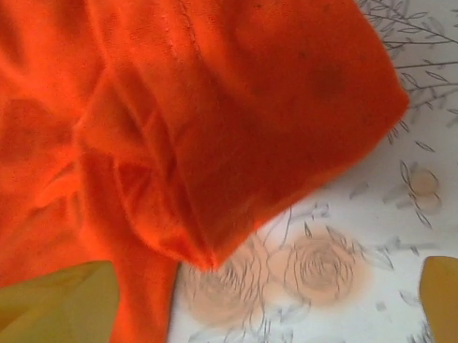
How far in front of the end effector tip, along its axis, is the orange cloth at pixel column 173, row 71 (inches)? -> 1.3 in
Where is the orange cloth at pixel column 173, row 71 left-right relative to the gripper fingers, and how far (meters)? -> left: 0.027 m
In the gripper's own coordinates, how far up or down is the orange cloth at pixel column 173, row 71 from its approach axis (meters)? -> up: 0.044 m
